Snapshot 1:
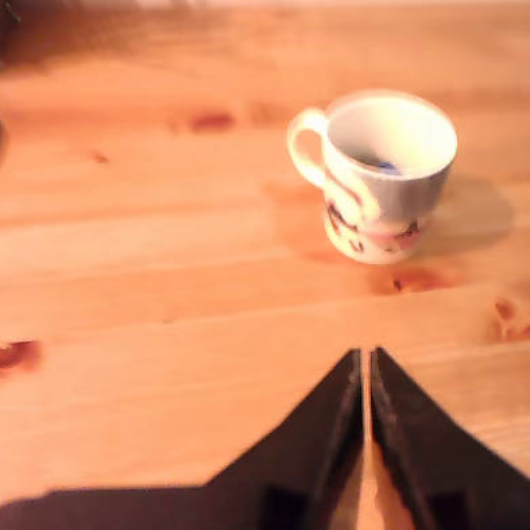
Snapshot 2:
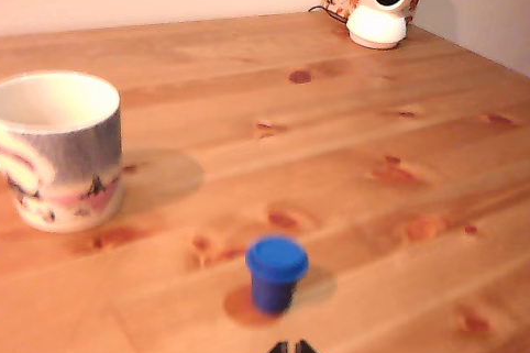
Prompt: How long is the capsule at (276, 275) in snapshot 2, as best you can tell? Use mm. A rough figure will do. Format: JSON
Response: {"answer_mm": 49}

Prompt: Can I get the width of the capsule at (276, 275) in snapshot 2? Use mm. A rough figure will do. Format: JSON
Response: {"answer_mm": 30}

